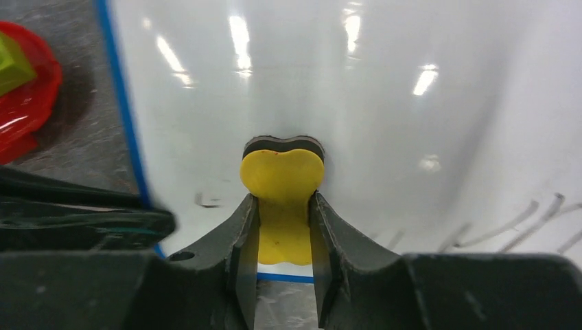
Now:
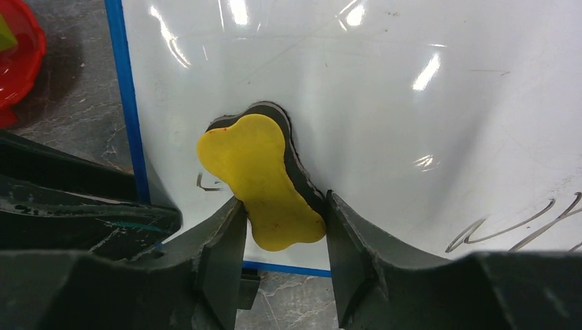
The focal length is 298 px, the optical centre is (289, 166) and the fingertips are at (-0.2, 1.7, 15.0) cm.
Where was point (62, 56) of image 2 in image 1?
[76, 83]
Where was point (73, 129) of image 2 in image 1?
[87, 150]
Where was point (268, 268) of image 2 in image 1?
[266, 277]
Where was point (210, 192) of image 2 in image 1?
[210, 208]
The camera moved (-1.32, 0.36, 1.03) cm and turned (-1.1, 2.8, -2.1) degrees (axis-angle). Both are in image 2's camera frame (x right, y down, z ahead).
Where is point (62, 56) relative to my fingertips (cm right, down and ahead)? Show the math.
In image 1: (76, 83)
Lens distortion: small
With the camera's turn undone = (76, 83) rotated by (1.1, -2.8, 2.1) degrees = (55, 65)
Shift in y = 65 - 56 = 9 px, too small to triangulate
Estimated depth: about 21.6 cm
Right of the camera: about -16.7 cm
Down from the camera: about -8.0 cm
Offset = (right, down, depth) - fingertips = (-16.7, -8.0, 21.6) - (-0.2, 1.7, 15.0) = (-16.5, -9.7, 6.6) cm
Between the fingers? no
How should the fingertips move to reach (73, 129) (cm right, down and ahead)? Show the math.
In image 1: (87, 150)
Lens distortion: small
With the camera's turn undone = (87, 150) rotated by (1.1, -2.8, 2.1) degrees = (66, 136)
Shift in x = 66 - 73 = -7 px, too small to triangulate
Estimated depth: about 20.9 cm
Right of the camera: about -15.3 cm
Down from the camera: about -2.6 cm
Offset = (right, down, depth) - fingertips = (-15.3, -2.6, 20.9) - (-0.2, 1.7, 15.0) = (-15.1, -4.3, 5.9) cm
Between the fingers? no
